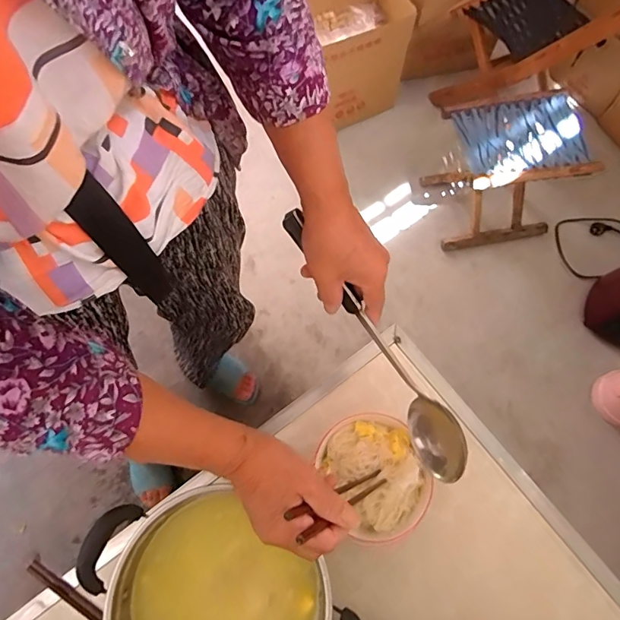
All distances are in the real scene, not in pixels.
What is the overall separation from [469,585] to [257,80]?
64.9 centimetres

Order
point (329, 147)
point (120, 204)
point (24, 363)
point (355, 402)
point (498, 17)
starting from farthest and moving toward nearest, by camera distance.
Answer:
1. point (498, 17)
2. point (355, 402)
3. point (329, 147)
4. point (120, 204)
5. point (24, 363)

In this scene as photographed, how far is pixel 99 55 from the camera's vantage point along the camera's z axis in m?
0.236

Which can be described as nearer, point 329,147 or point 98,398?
point 98,398

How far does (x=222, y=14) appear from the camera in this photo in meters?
0.328

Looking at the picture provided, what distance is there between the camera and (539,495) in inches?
24.23

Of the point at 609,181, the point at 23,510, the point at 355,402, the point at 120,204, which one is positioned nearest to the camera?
the point at 120,204

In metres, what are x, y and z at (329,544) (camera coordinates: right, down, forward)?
(0.016, 0.194, 0.370)

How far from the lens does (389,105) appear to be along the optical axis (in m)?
1.445

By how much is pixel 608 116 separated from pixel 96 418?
1.701 metres

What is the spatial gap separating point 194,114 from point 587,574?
0.721 metres

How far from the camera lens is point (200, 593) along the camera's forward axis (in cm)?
49.6

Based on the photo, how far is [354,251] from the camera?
394 millimetres

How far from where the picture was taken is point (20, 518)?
105.1cm

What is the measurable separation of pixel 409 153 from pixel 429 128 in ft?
0.370

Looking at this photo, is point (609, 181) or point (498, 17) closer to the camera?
point (498, 17)

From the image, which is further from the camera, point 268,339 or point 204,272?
point 268,339

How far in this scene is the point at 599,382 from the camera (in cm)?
108.7

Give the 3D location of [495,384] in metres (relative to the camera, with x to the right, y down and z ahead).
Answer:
(0.497, 0.199, 1.204)

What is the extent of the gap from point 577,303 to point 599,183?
39.2 cm

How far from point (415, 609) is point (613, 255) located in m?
1.175

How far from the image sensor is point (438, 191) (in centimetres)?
137.3

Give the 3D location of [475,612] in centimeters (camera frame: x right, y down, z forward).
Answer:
(21.5, 39.2, 58.2)
